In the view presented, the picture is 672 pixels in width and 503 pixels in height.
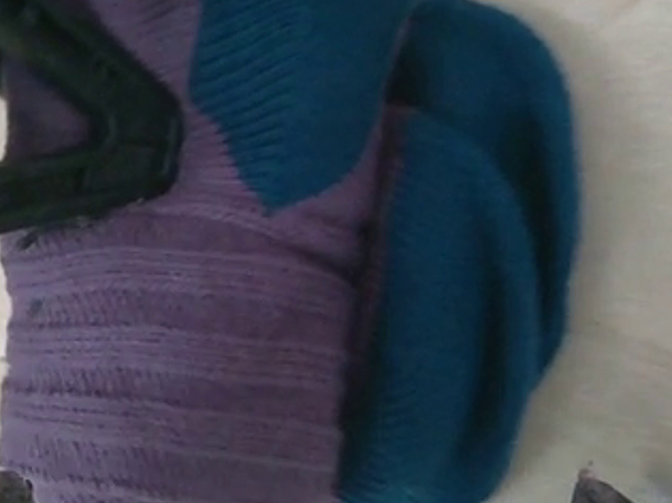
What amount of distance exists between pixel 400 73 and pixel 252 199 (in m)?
0.04

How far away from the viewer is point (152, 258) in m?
0.12

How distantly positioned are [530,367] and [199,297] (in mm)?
52

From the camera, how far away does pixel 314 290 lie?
5.04 inches

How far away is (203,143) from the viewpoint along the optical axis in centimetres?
12.5

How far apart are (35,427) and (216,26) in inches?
2.55

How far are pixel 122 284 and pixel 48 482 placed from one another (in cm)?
3.1

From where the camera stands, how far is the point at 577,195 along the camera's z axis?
0.14 metres

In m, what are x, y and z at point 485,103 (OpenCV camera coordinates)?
(0.024, -0.024, 0.137)

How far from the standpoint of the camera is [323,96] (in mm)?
119

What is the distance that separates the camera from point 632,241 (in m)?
0.14

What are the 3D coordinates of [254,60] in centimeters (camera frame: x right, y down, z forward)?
(-1.2, -2.7, 11.8)

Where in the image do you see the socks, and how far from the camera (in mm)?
(254, 310), 124 mm

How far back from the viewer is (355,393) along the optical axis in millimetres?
134

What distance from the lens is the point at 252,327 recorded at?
4.85 inches
